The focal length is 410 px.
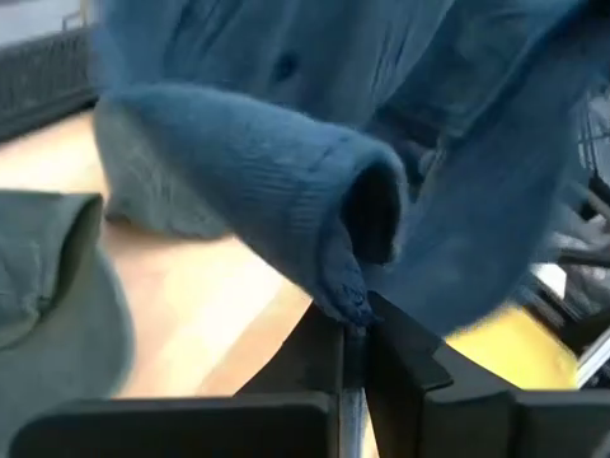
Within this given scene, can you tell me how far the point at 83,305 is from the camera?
35.0 cm

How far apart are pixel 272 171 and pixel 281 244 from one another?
1.5cm

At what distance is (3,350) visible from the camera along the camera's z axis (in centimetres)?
31.4

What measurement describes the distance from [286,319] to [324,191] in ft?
1.332

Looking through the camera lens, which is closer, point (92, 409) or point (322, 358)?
point (92, 409)

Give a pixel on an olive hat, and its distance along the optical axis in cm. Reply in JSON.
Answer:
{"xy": [0, 293], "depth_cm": 33.1}

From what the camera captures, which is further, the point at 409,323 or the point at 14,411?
the point at 14,411

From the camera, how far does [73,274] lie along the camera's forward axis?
349 mm

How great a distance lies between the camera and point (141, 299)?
40.0cm

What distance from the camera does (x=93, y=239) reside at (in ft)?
1.173

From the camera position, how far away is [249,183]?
3.32 inches

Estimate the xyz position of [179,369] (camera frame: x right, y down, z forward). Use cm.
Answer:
(-11.7, 13.2, 38.5)

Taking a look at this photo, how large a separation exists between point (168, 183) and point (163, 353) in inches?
6.74

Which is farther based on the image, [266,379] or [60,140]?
[60,140]

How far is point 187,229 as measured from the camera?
455 millimetres

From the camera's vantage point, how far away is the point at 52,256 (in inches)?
13.69

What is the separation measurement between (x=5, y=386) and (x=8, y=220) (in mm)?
141

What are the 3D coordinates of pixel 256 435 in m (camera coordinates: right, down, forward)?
(-0.004, 0.018, 0.036)
